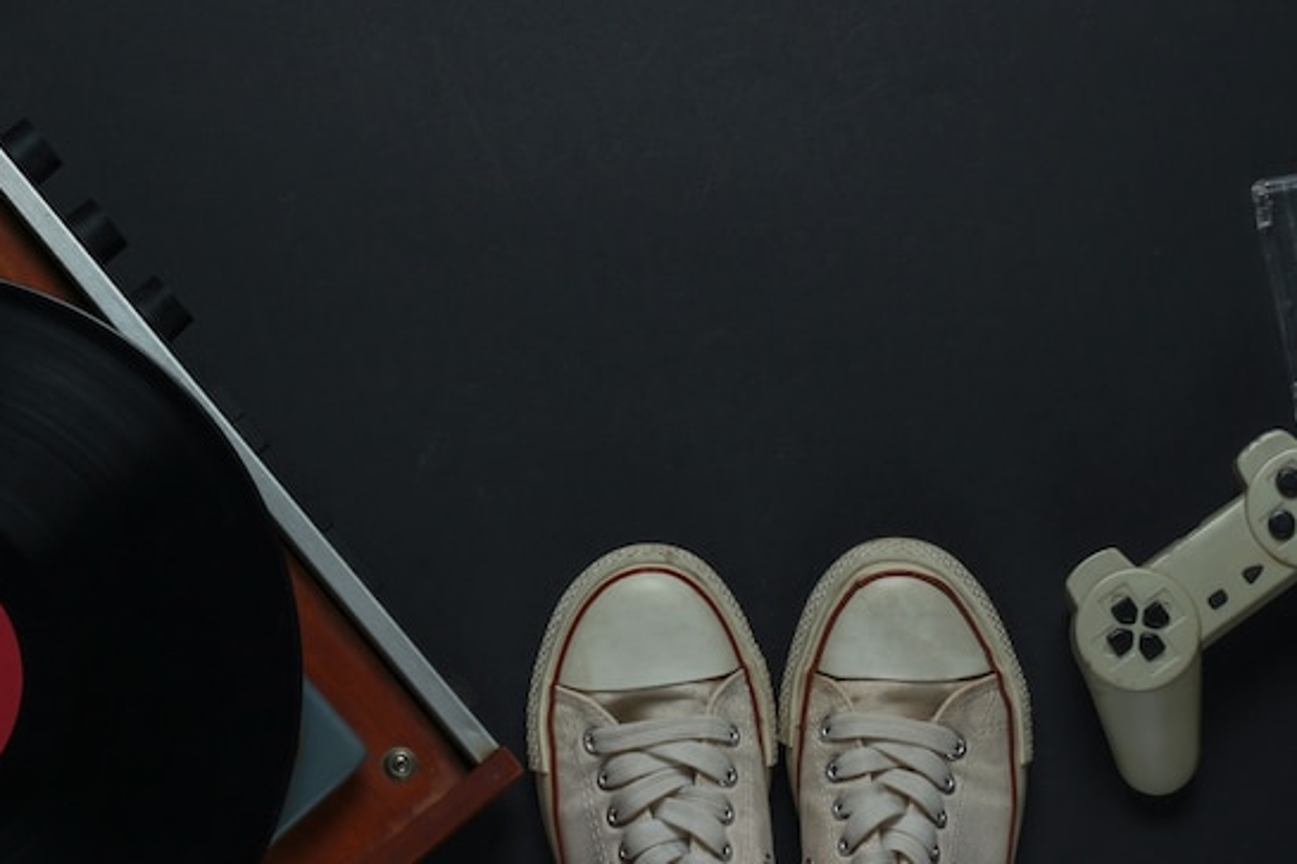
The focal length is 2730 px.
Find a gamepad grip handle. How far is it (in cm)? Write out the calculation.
Location: (1153, 729)
Endpoints: (1141, 691), (1167, 793)
Size in the image = sqrt((1167 - 1141)**2 + (793 - 691)**2) = 105 px
True size ~ 4.1 cm
Depth = focal length * true size / size in the image = 2730 * 4.1 / 105 = 106.6 cm
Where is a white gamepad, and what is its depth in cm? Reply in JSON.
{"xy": [1224, 589], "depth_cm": 104.4}
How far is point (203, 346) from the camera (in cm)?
107.5
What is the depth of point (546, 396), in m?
1.083
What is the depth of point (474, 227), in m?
1.084
